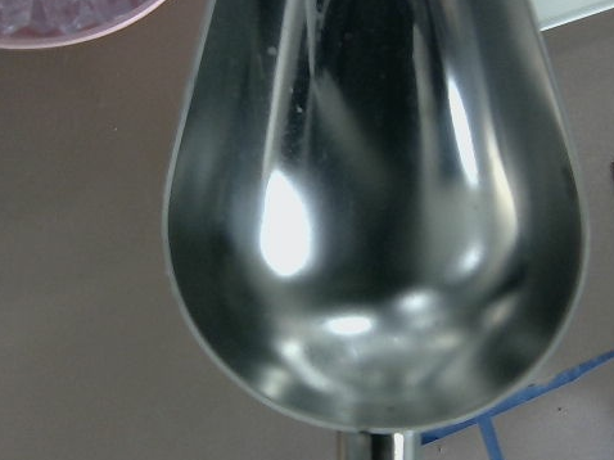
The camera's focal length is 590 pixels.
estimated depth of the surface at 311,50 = 149 millimeters
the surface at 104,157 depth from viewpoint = 361 millimeters
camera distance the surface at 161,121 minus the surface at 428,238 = 217 millimeters
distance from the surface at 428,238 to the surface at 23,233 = 292 millimeters
